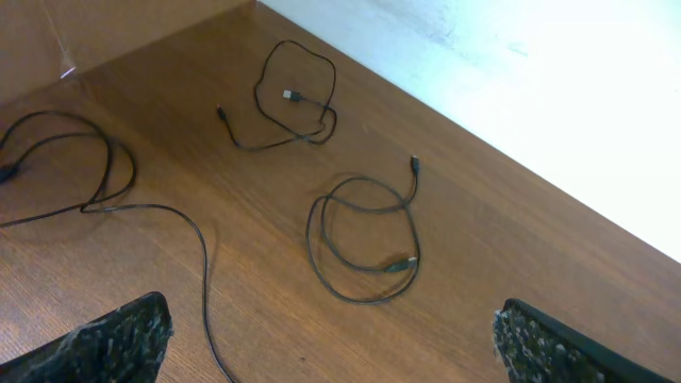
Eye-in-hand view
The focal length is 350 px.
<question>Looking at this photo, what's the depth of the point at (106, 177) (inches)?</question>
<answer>16.9 inches</answer>
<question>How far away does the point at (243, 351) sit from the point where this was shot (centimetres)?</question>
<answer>36.3 centimetres</answer>
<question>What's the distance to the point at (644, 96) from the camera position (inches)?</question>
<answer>19.8 inches</answer>
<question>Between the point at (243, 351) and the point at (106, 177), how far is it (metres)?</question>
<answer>0.276 metres</answer>
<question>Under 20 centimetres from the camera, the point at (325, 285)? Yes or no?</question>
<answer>No</answer>
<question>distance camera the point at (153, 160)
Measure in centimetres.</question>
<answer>46.1 centimetres</answer>
